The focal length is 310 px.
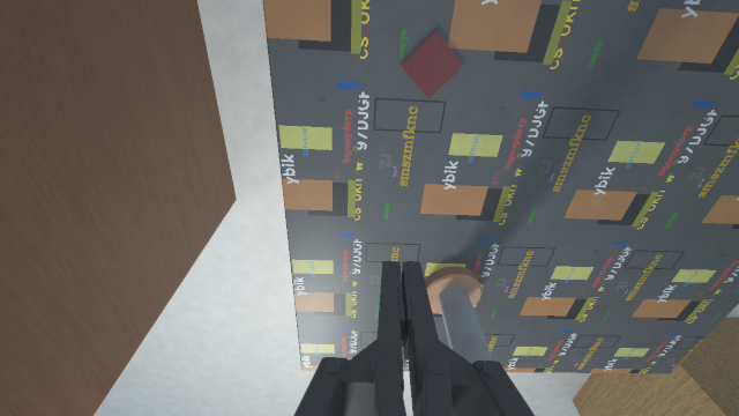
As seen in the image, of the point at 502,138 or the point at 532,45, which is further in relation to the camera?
the point at 502,138

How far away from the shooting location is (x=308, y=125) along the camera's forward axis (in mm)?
358

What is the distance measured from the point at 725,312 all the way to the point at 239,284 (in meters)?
1.467

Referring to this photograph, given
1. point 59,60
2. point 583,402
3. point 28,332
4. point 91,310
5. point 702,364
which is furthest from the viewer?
point 583,402

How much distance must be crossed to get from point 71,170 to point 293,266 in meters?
0.373

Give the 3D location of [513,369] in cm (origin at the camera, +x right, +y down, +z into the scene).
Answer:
(28.7, 32.1, 62.7)

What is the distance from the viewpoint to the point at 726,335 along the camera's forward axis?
4.848ft

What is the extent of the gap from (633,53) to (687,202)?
0.790 feet

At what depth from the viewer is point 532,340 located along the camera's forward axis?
57.9cm

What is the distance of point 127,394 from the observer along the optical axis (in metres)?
1.831

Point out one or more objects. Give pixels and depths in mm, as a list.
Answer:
- tile [432, 64]: 324 mm

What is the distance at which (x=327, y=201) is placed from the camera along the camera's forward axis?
1.351 feet

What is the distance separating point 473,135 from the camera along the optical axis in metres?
0.369

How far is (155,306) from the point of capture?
69.9cm

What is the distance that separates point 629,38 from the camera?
0.318 m

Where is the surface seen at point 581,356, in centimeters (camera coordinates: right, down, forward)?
(41.1, 28.7, 60.9)

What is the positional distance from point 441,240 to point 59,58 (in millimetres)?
613

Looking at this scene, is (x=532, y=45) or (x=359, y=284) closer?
(x=532, y=45)
